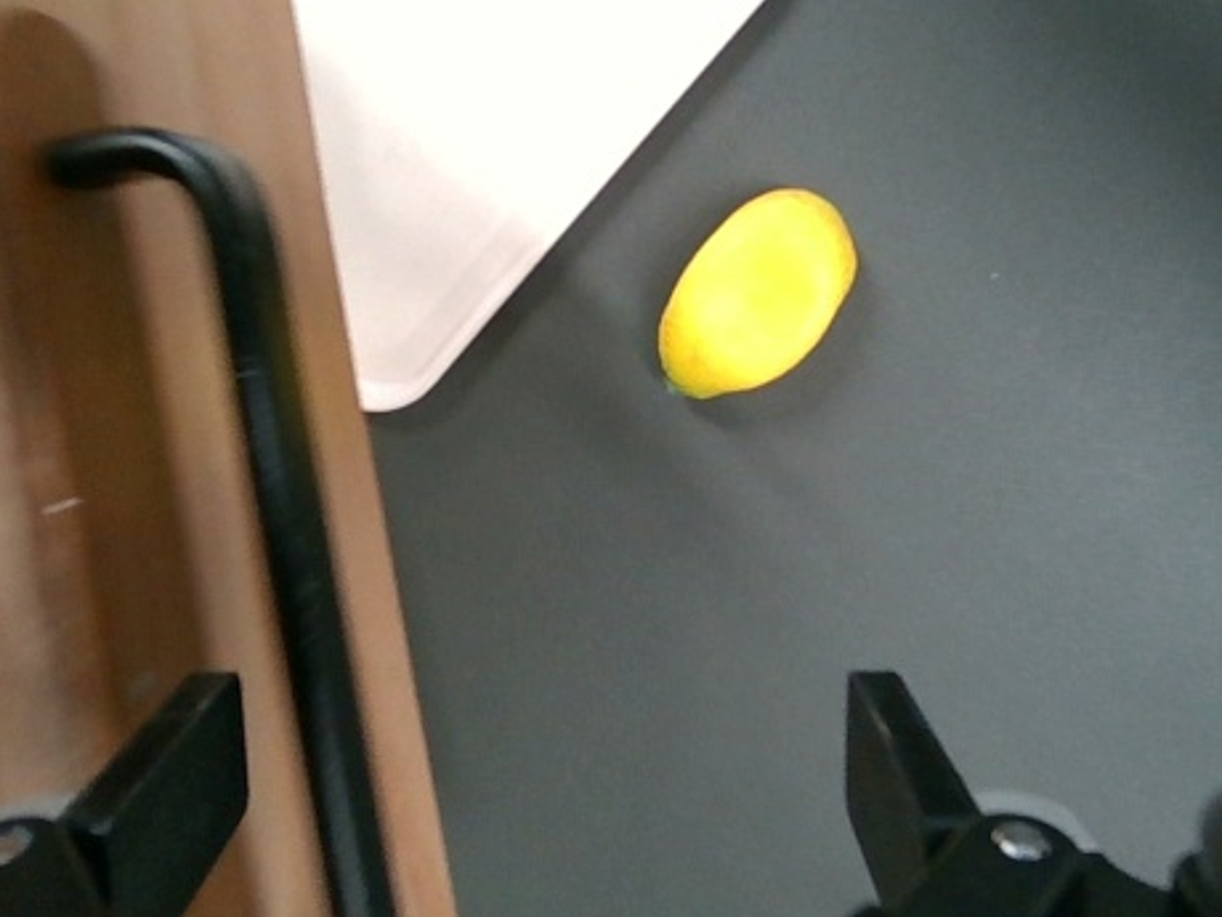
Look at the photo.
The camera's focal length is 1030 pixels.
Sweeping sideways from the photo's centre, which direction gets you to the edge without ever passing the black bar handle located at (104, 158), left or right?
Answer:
right
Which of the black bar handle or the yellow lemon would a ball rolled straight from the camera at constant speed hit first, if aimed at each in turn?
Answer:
the black bar handle
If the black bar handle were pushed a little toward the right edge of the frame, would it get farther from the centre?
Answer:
no
